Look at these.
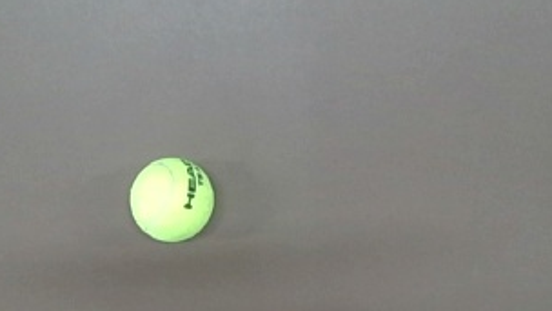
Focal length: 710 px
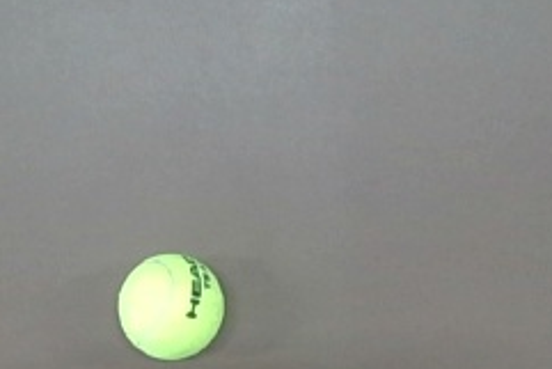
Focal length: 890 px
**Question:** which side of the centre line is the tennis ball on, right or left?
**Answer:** left

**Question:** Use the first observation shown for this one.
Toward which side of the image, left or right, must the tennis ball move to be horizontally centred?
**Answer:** right

